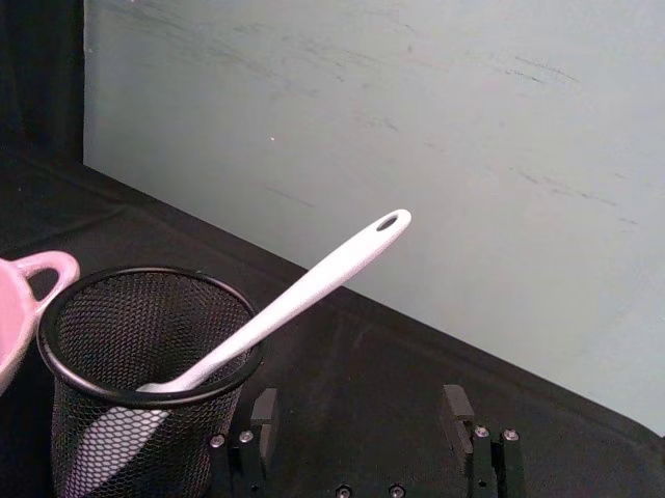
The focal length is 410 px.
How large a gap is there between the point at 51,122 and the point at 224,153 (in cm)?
35.2

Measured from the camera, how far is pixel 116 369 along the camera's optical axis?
0.21 metres

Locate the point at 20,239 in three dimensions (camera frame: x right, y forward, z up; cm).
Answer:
(-27.3, 35.5, 0.9)

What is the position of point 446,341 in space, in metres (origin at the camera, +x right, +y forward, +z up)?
(0.115, 0.410, -0.093)

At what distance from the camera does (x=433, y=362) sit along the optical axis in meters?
0.38

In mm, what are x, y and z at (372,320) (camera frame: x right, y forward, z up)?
(40, 403, -69)

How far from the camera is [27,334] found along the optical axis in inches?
7.53

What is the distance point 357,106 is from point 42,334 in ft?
1.99

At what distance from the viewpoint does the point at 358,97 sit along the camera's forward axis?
666 millimetres

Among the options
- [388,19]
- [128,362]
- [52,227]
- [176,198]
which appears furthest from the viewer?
[176,198]

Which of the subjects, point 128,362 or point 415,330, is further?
point 415,330

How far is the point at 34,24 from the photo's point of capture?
71.5 centimetres

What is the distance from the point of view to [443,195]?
0.68 meters

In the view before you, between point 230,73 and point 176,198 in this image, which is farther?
point 176,198

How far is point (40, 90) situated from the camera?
0.76 meters

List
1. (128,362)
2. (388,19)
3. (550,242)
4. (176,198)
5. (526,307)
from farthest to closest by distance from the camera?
(176,198) → (526,307) → (550,242) → (388,19) → (128,362)

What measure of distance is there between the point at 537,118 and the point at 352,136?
28.4 cm

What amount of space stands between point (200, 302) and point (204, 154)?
25.09 inches

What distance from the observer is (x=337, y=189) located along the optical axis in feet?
2.42

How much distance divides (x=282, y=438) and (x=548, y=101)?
1.904 feet

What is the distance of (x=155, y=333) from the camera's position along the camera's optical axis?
221mm

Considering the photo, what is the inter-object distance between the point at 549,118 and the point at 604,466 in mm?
464

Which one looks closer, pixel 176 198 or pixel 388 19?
pixel 388 19
